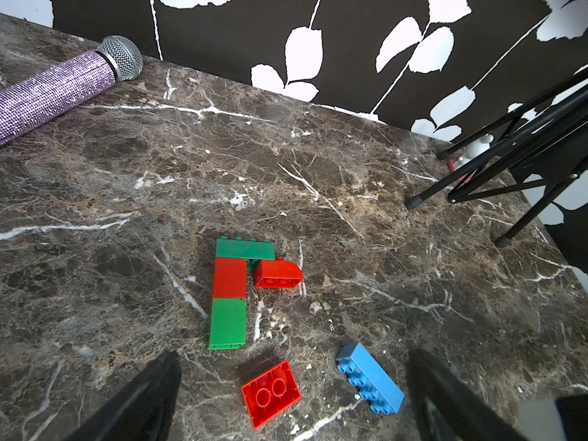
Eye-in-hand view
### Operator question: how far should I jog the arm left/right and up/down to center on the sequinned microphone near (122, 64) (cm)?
Left 22.4cm / up 10.7cm.

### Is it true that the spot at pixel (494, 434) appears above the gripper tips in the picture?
No.

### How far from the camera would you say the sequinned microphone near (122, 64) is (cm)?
Approx. 33.8cm.

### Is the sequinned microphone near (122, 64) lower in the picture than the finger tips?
No.

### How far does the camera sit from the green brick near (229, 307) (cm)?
Approx. 23.6cm.

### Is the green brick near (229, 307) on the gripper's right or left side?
Left.

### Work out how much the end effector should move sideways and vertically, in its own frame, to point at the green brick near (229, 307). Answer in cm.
Left 5.6cm / down 8.9cm.

